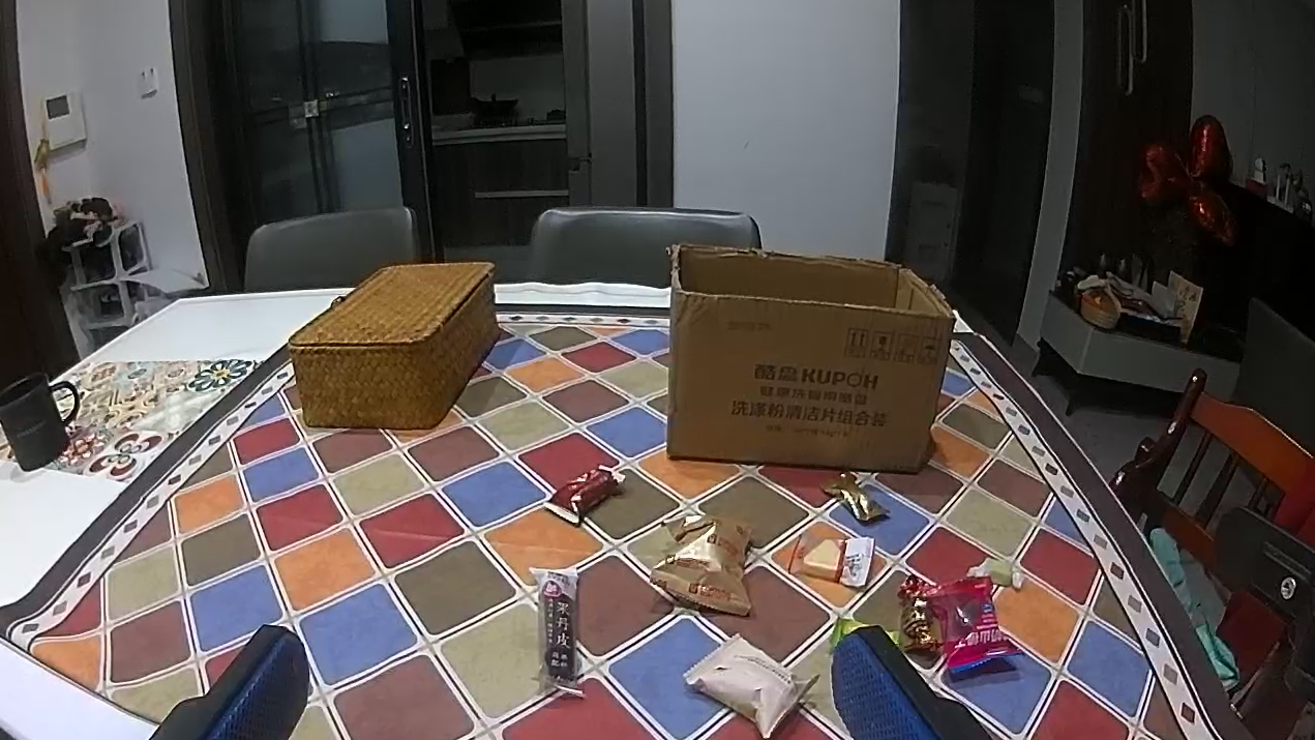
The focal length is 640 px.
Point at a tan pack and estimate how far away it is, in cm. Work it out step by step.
Pixel: (708, 565)
Opposite edges: (699, 531), (702, 611)
Size in pixels = sqrt((702 - 699)^2 + (611 - 531)^2) = 80 px
Real size: about 5.2 cm
Distance from the camera = focal length * real size / size in pixels = 640 * 5.2 / 80 = 41.6 cm
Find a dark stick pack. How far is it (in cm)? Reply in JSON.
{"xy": [560, 629], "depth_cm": 37.4}
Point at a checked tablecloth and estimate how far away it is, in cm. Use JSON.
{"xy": [413, 534], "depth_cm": 48.1}
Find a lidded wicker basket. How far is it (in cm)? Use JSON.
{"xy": [397, 345], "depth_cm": 56.6}
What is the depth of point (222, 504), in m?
0.519
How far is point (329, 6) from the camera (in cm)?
149.2
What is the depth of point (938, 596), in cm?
36.9
